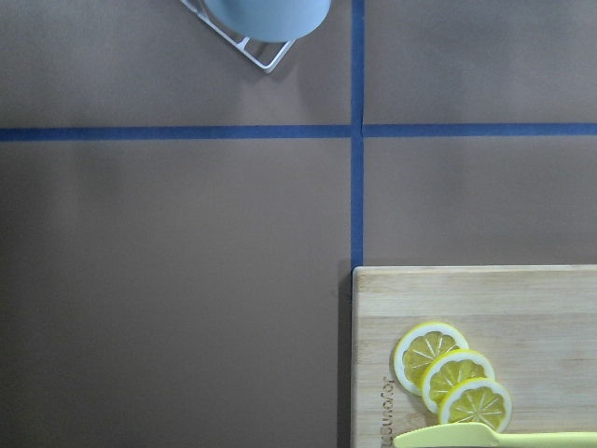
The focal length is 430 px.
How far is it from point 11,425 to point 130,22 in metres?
0.330

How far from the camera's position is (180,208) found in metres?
0.336

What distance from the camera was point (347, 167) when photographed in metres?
0.337

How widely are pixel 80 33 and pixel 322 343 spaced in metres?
0.301

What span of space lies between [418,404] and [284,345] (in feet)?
0.373

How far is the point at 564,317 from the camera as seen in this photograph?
336 millimetres

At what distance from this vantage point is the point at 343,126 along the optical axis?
0.335m

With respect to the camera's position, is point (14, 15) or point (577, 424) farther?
point (577, 424)

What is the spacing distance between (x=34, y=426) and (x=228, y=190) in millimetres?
246

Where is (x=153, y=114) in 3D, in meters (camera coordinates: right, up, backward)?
(-0.111, 0.085, -0.330)

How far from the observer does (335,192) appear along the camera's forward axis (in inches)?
13.34

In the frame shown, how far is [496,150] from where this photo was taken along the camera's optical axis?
0.340m

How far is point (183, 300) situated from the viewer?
1.123 feet

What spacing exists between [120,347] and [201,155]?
165mm

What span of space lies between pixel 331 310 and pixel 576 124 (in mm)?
242

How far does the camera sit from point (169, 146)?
332 millimetres

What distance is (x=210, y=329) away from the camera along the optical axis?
0.345 meters

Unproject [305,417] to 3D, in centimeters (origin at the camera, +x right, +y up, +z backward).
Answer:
(0.5, -15.5, -35.3)

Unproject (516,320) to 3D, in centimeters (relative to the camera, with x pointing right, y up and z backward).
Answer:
(16.8, -7.3, -33.5)
